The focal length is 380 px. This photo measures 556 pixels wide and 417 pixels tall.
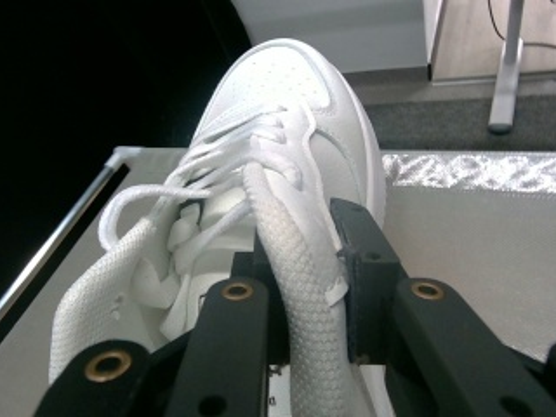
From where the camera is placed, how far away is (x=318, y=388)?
7.5cm

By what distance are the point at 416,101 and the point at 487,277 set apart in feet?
4.847

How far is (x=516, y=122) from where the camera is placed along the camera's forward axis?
4.196ft

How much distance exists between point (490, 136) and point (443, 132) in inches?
5.96

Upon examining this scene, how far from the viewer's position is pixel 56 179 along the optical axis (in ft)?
3.059

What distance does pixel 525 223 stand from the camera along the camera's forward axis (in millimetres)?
188

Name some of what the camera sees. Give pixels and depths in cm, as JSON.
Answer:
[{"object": "grey shelf", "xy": [508, 252], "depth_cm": 18.2}]

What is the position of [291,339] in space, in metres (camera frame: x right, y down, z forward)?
(0.003, 0.027, 0.078)

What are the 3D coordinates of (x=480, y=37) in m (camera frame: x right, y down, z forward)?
(0.870, -0.737, 1.614)

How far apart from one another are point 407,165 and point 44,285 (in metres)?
0.276

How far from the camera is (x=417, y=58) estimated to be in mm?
1507

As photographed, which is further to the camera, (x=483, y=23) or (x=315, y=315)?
(x=483, y=23)

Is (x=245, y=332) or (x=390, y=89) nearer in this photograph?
(x=245, y=332)

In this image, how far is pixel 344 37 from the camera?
5.020 ft

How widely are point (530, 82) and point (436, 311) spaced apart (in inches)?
64.80

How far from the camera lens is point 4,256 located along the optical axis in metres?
0.804

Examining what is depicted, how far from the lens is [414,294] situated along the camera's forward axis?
7.0cm

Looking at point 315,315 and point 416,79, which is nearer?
point 315,315
